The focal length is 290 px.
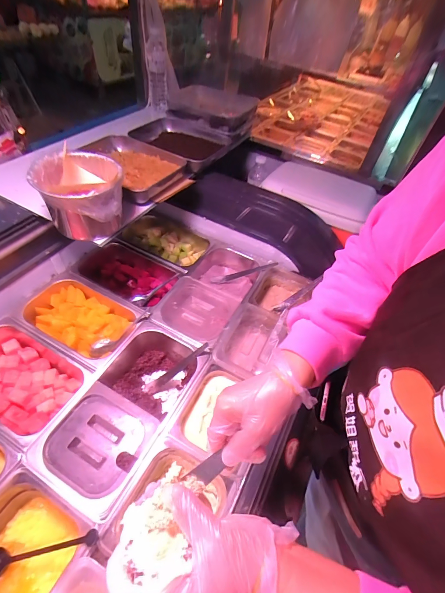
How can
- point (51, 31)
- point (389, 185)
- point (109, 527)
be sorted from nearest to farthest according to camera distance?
point (109, 527), point (389, 185), point (51, 31)

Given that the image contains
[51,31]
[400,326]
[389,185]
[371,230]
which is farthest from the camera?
[51,31]

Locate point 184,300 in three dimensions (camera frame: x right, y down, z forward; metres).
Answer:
(-0.096, 0.010, 0.727)

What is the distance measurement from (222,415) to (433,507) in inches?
7.56

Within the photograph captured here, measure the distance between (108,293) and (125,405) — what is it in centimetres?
27.3

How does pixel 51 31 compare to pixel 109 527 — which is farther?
pixel 51 31

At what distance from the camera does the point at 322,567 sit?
275mm

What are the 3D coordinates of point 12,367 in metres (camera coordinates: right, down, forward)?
(-0.431, 0.146, 0.599)

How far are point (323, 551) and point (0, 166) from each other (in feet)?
3.68

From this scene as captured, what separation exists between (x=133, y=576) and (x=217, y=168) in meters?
1.08

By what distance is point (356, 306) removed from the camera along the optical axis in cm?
35.2

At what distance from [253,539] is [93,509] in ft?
0.97

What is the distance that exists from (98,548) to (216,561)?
0.25 metres

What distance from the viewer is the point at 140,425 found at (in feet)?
1.71

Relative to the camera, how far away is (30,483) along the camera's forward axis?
45.5 cm

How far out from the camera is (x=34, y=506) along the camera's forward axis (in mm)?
491

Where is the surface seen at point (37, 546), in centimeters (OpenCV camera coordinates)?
(-29.1, 39.2, 45.7)

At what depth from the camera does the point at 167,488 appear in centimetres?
30.4

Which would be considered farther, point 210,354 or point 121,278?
point 121,278

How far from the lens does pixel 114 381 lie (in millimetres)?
637

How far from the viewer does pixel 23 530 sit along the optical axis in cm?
46.9

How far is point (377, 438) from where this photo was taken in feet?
0.88
